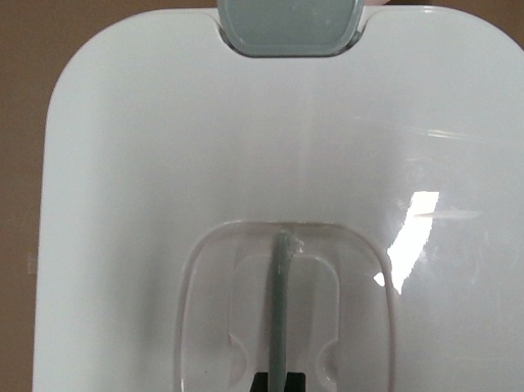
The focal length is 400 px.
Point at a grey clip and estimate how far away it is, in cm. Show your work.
Location: (263, 28)
Endpoints: (222, 27), (355, 27)
Size in pixels = 355 − 222 = 133 px
True size ≈ 5.9 cm
Depth = focal length × true size ÷ size in pixels = 400 × 5.9 ÷ 133 = 17.7 cm
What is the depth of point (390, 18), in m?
0.175
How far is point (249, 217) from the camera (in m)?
0.197
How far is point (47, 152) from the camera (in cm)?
17.8
